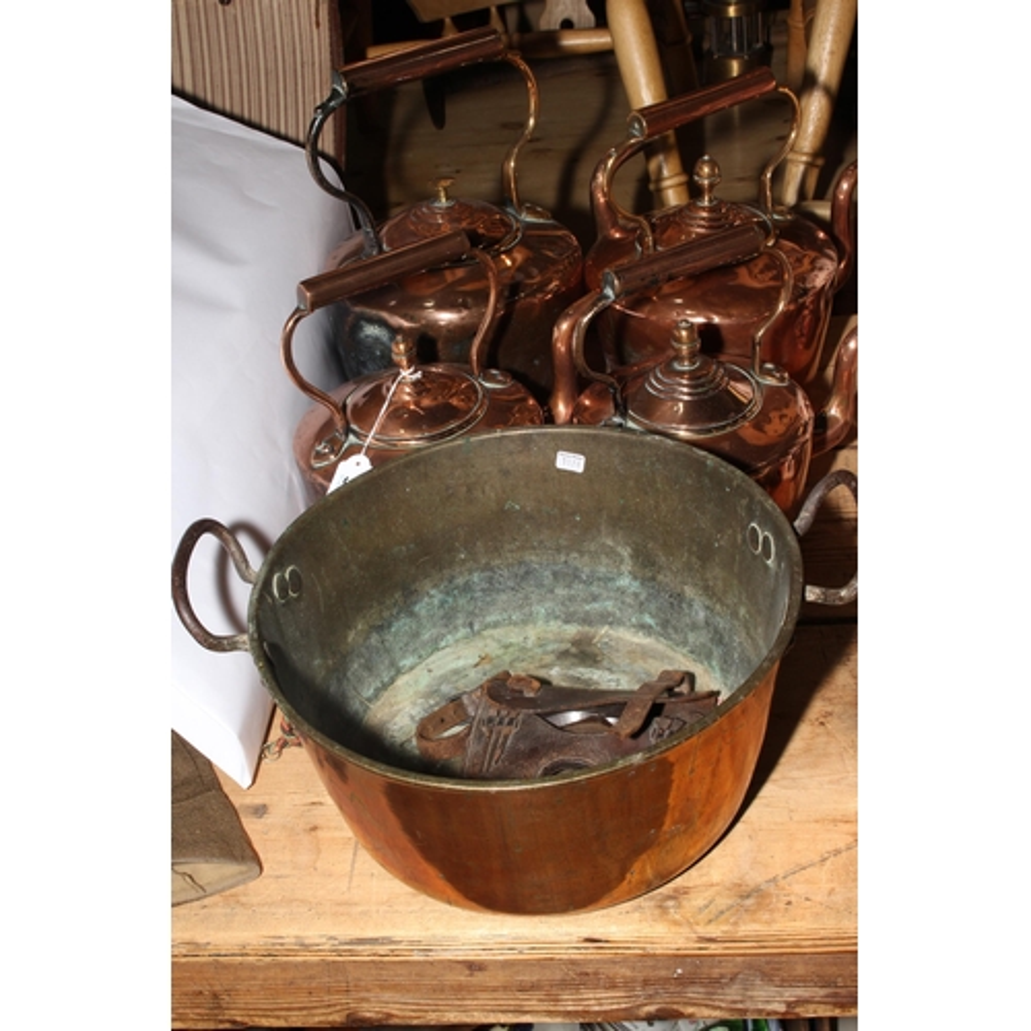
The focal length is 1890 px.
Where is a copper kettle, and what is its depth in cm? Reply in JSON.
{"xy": [487, 229], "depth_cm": 144.0}
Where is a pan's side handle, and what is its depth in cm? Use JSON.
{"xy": [184, 594], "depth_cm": 119.4}
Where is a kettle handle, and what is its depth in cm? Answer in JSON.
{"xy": [407, 73], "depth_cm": 141.2}
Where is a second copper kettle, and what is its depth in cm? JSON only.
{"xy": [706, 382], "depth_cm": 129.0}
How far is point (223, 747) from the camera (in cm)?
126.7
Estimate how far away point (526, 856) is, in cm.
106.2
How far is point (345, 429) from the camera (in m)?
1.31
